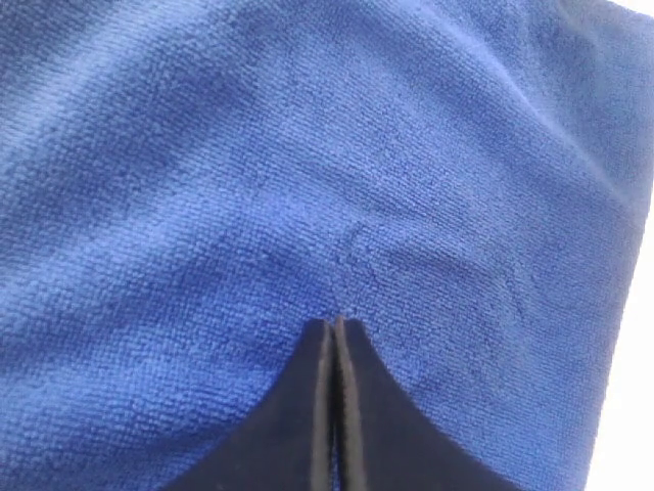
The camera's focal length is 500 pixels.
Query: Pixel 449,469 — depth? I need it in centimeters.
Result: 6.3
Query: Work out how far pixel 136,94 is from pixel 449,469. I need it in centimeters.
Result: 8.7
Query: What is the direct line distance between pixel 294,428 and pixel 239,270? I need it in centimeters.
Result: 4.4
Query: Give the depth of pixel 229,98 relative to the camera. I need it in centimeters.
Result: 11.3
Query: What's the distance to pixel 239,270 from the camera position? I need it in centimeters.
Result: 11.0
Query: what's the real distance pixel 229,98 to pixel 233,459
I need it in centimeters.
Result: 7.6
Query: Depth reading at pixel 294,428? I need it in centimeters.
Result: 7.4
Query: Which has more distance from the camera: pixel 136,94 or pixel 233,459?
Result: pixel 136,94
